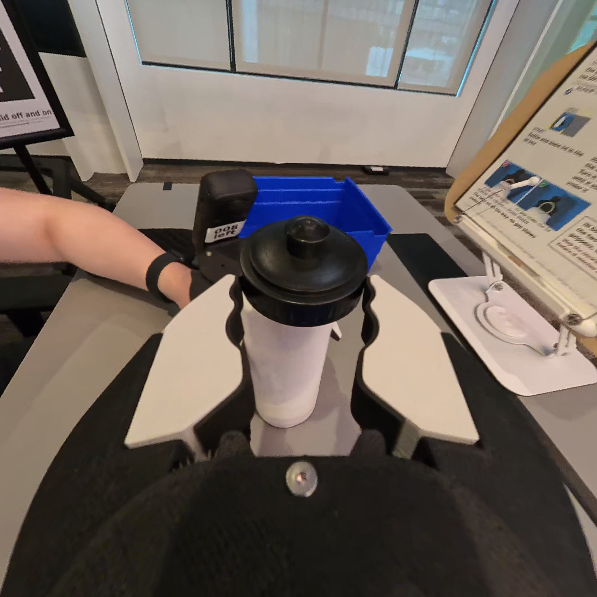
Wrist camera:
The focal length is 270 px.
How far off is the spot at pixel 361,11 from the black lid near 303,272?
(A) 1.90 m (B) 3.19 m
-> B
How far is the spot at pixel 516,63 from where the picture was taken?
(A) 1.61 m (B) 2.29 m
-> B
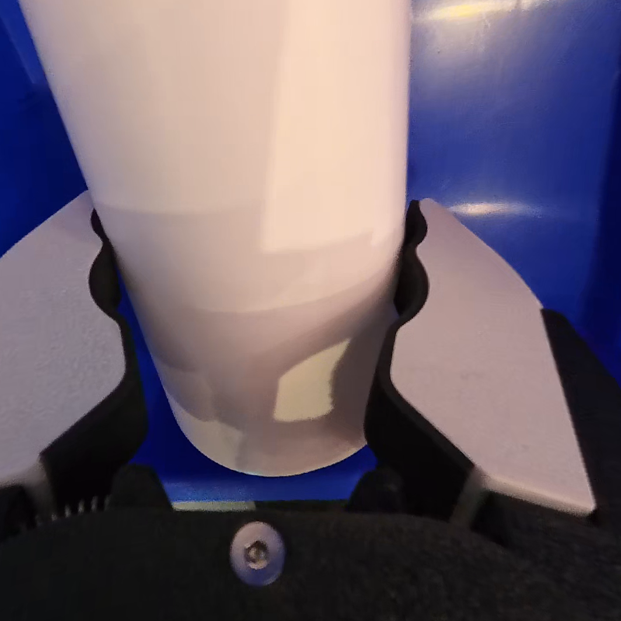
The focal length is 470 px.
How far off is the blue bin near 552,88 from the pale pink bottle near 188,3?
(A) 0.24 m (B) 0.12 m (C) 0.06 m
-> B
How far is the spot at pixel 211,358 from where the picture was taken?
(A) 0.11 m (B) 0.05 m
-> A
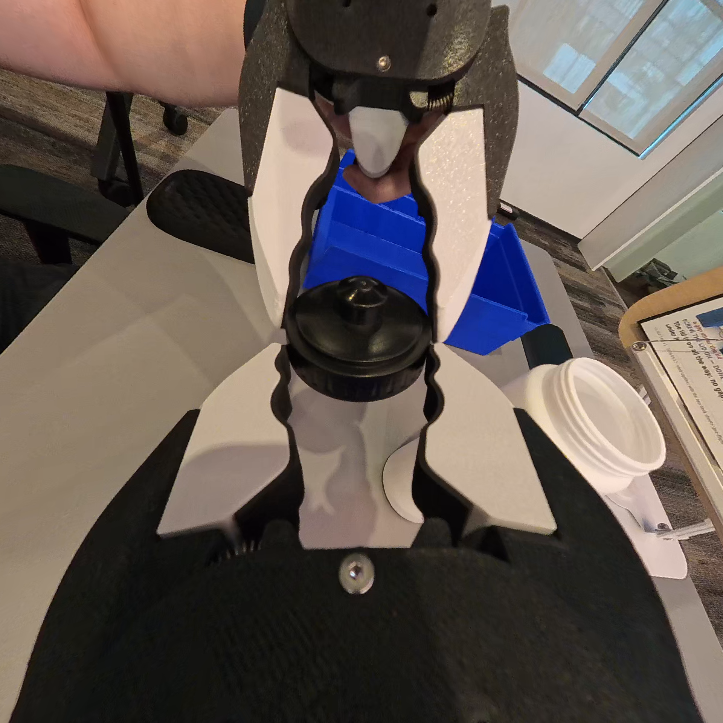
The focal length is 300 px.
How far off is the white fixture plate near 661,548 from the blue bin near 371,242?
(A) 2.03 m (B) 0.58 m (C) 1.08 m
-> B
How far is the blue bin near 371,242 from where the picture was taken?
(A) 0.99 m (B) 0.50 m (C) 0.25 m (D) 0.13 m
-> B
